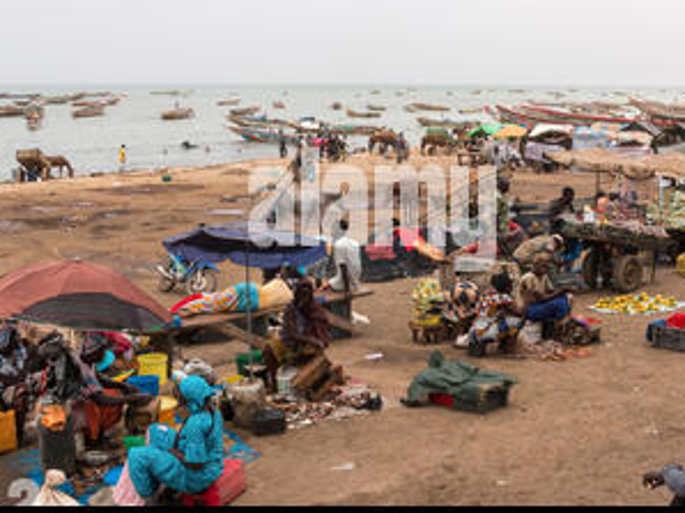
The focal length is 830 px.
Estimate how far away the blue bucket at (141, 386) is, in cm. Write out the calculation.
Opposite edges: (125, 381), (160, 381)
Physical span ≈ 33.5 cm
Span in the image = 160 − 125 = 35 px
Distance from the camera = focal length × physical span ÷ span in the image = 830 × 33.5 ÷ 35 = 794.4 cm
